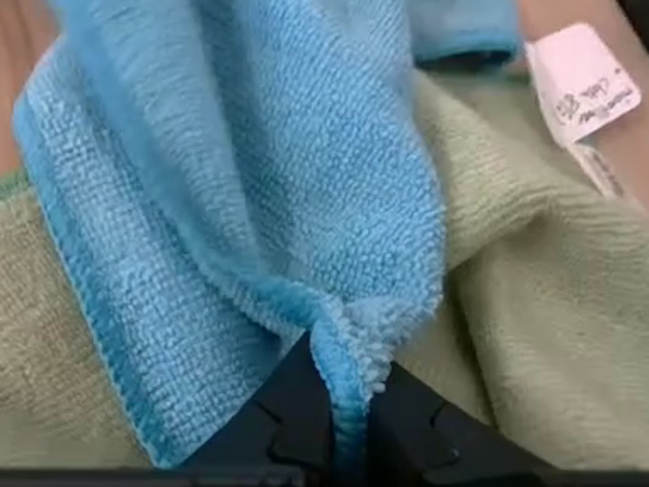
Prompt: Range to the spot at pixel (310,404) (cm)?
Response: roughly 7.2 centimeters

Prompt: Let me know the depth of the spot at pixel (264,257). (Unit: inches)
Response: roughly 4.6 inches

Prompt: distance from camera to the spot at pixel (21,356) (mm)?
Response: roughly 107 millimeters

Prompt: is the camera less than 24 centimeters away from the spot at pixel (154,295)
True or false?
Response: true

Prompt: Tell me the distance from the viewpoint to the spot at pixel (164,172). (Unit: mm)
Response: roughly 112 millimeters

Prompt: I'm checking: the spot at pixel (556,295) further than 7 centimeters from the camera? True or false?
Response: true

